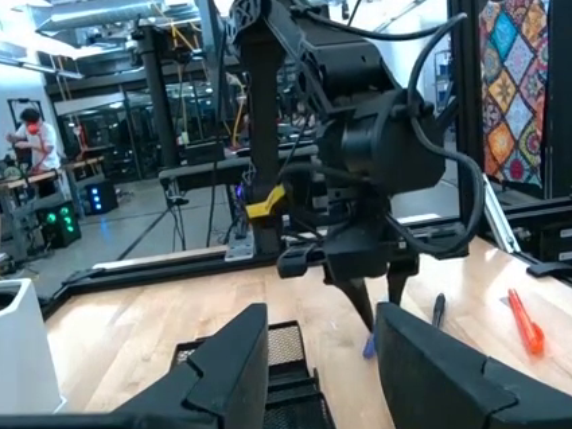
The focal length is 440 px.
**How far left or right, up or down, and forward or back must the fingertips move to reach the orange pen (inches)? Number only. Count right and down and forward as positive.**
(9.6, 6.9, 11.2)

